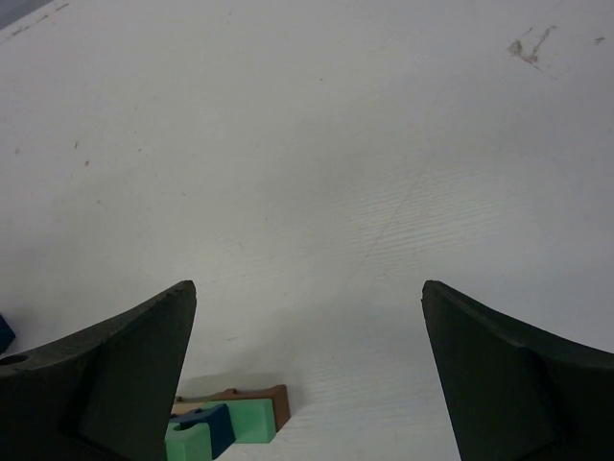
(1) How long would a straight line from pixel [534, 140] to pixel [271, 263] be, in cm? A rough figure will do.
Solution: 23
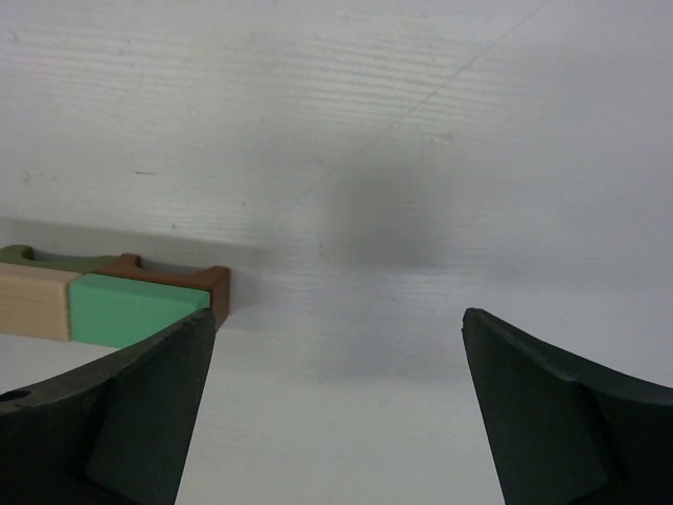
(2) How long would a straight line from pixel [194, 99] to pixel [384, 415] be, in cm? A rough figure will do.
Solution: 19
